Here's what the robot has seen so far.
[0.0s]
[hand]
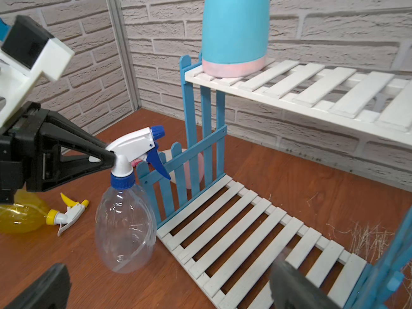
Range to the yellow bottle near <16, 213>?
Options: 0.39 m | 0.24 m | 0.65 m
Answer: 0.39 m
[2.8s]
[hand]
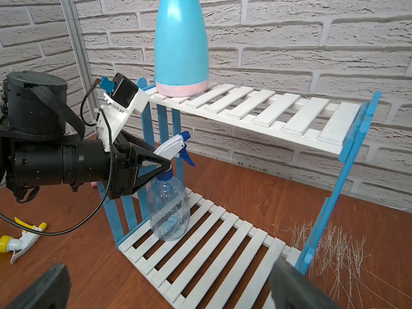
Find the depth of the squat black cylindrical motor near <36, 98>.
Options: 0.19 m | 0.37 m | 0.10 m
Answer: 0.19 m
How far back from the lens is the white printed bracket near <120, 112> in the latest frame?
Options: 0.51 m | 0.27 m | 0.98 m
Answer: 0.27 m
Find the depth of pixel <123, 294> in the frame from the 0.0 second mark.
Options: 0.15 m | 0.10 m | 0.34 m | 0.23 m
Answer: 0.34 m
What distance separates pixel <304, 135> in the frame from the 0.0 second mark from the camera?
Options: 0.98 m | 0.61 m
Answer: 0.61 m
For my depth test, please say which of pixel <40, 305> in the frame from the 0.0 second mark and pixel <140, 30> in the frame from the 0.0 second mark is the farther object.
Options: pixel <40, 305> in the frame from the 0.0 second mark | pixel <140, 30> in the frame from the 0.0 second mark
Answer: pixel <140, 30> in the frame from the 0.0 second mark
